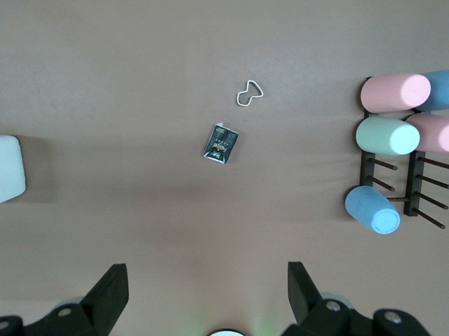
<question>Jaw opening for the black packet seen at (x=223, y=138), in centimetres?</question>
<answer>It measures about 5.2 cm.</answer>
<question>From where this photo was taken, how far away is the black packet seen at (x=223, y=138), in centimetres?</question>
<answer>Its depth is about 59.2 cm.</answer>
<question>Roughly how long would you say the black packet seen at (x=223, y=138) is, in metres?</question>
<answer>It's 0.077 m long.</answer>
